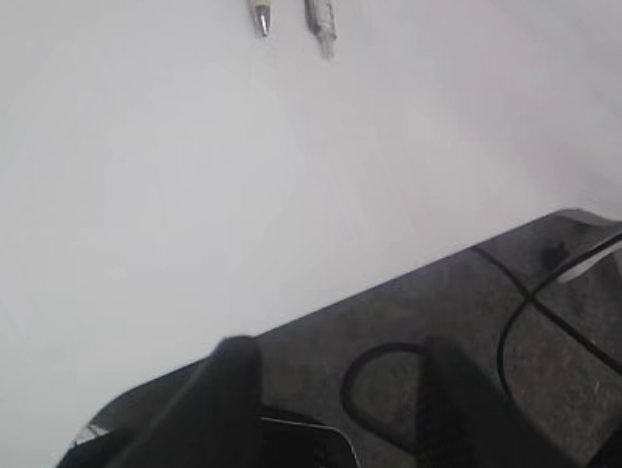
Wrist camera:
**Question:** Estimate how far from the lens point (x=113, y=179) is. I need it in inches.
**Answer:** Close to 14.5 in.

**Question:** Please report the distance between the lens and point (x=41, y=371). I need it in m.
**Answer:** 0.336 m from the camera.

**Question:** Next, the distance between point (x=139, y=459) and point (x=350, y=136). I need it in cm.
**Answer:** That's roughly 36.2 cm.

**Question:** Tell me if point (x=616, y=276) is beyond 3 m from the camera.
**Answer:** no

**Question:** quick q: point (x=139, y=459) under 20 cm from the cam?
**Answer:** yes

